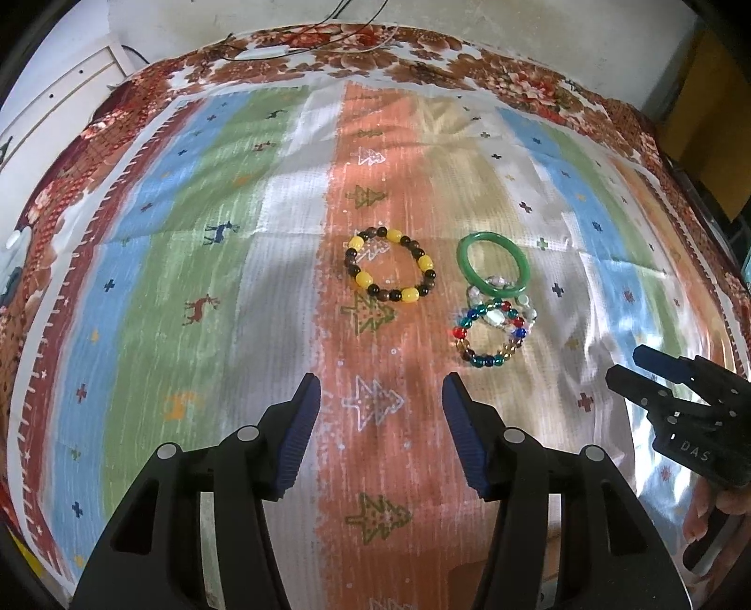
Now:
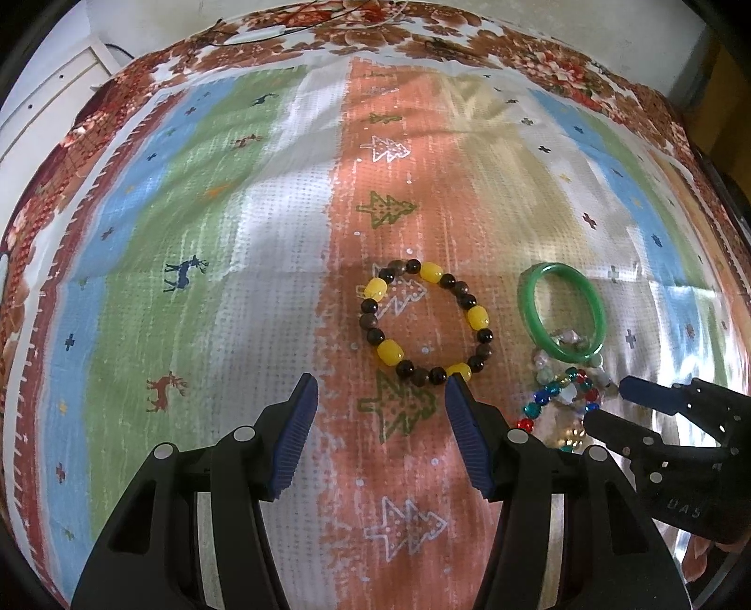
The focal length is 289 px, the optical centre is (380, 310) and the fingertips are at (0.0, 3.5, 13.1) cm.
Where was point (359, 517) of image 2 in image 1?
[338, 389]
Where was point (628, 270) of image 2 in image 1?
[557, 242]
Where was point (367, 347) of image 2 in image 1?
[349, 278]
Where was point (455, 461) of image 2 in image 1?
[408, 352]
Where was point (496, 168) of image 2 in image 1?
[451, 169]
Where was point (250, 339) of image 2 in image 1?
[269, 271]
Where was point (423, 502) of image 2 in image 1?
[386, 382]
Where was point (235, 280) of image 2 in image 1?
[260, 237]
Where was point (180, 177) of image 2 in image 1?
[211, 168]
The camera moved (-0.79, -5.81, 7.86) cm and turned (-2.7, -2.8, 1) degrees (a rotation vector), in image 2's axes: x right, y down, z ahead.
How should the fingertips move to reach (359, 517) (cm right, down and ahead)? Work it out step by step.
In image 1: (338, 389)
Lens distortion: too large to triangulate
Depth by eye ≈ 11.7 cm
Right of the camera ≈ -1.1 cm
Down from the camera ≈ 10.4 cm
Offset = (right, down, depth) - fingertips = (-1.1, 10.4, 11.7) - (0.0, 3.5, 13.1) = (-1.1, 6.9, -1.4) cm
Between the fingers? no
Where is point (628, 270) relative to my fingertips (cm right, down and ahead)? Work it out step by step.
In image 1: (557, 242)
Lens distortion: too large to triangulate
Depth by eye ≈ 19.0 cm
Right of the camera ≈ 22.6 cm
Down from the camera ≈ -3.6 cm
Offset = (right, down, depth) - fingertips = (22.6, -3.6, 19.0) - (0.0, 3.5, 13.1) = (22.6, -7.1, 5.9) cm
Between the fingers? no
